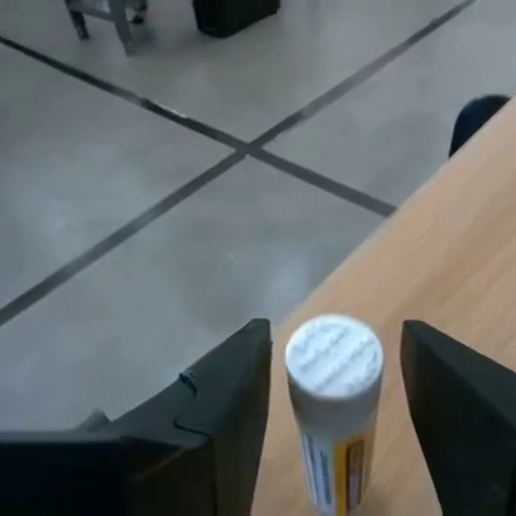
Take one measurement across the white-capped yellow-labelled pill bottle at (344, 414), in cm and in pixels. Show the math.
True size ≈ 1.6 cm
Edges: (294, 414), (376, 414)
Size in the image = 376 − 294 = 82 px
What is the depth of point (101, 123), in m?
2.37
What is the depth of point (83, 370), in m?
1.36
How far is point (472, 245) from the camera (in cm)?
20.2
